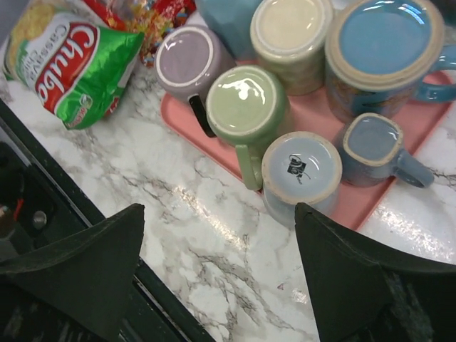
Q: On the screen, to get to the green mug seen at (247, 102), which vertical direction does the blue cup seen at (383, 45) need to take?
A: down
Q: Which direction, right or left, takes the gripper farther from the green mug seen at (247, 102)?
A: left
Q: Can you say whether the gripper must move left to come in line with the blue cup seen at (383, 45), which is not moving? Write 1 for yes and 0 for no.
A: 0
